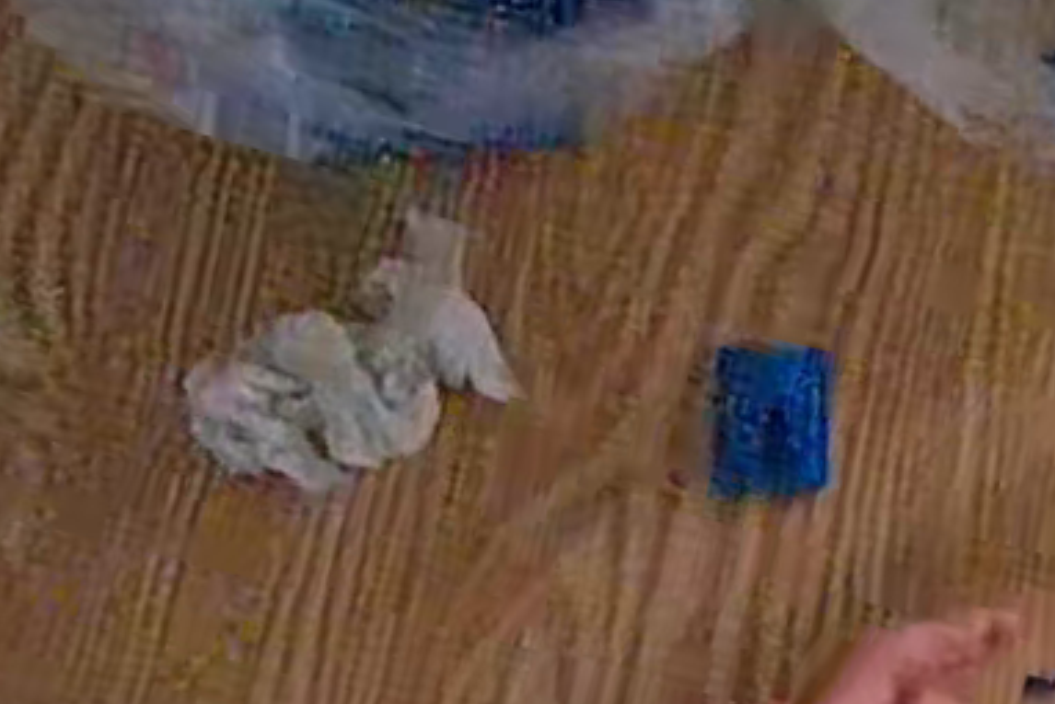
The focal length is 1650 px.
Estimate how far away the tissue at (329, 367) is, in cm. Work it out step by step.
Edges: (206, 459), (475, 298)
Physical size ~ 9.3 cm
Size in the image = sqrt((475 - 206)**2 + (459 - 298)**2) = 313 px
Distance from the camera = focal length * physical size / size in the image = 1650 * 9.3 / 313 = 49.0 cm
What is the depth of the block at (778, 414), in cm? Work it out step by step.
Edges: (772, 344), (772, 504)
Physical size ~ 4.7 cm
Size in the image = 504 - 344 = 160 px
Distance from the camera = focal length * physical size / size in the image = 1650 * 4.7 / 160 = 48.5 cm
